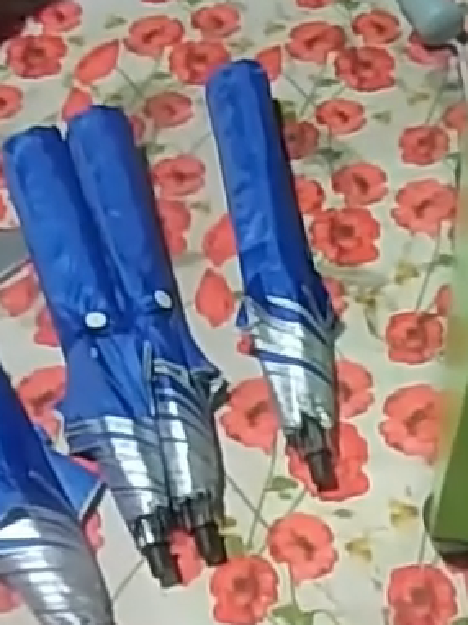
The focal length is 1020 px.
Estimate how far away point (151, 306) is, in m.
0.630
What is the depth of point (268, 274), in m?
0.657
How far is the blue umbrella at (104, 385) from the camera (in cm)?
63.8
